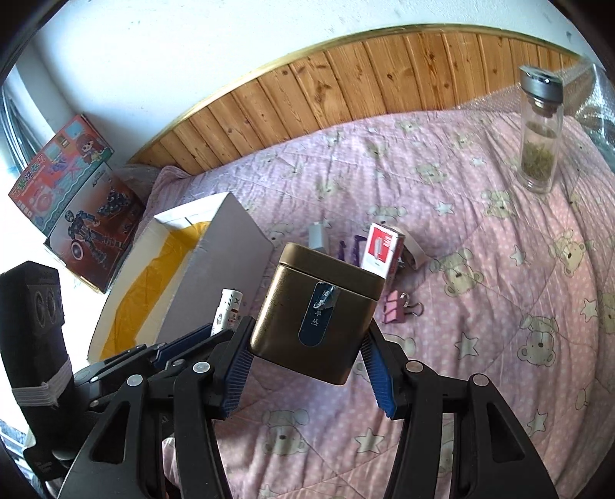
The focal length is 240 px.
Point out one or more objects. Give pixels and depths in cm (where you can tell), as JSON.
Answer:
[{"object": "white box", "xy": [230, 245], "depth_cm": 28.2}, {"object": "glass bottle", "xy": [537, 134]}, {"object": "gold tin", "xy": [319, 319], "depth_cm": 9.4}]

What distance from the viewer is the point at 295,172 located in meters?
0.48

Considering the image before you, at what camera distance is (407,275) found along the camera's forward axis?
25.0 centimetres

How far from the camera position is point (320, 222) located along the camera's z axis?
1.167 ft

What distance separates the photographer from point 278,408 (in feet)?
0.72

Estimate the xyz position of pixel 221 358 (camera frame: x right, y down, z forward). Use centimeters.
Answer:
(-3.3, 3.8, 8.2)

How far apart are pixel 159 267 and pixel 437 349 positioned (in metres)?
0.46

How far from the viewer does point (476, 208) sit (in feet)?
0.83

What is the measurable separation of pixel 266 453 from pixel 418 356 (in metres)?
0.19

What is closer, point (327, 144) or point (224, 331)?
point (224, 331)

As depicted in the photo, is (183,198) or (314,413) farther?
(183,198)

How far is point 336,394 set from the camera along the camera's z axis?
20.7 centimetres

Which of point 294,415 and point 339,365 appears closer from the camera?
point 339,365

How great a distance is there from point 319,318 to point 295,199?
1.168ft

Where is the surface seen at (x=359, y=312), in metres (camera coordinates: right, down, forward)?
(0.021, 0.021, 0.094)

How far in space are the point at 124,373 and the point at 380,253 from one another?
24.7cm

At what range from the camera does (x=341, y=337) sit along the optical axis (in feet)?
0.31

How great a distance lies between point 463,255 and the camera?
23.1cm
